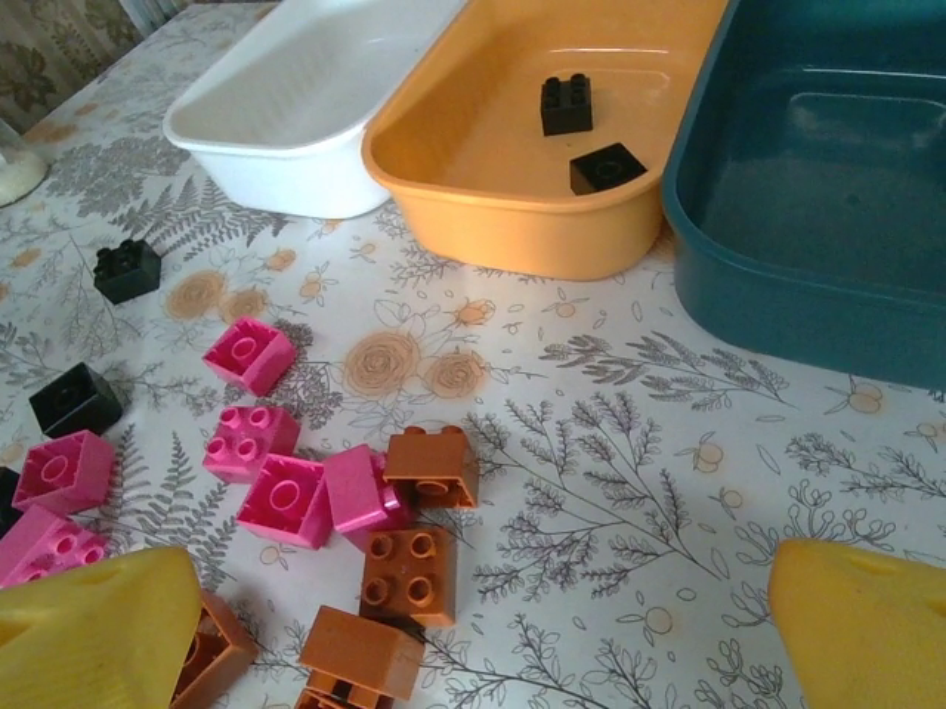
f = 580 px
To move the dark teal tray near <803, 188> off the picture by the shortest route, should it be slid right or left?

right

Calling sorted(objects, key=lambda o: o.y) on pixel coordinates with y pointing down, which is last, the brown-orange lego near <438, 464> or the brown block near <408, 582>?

the brown block

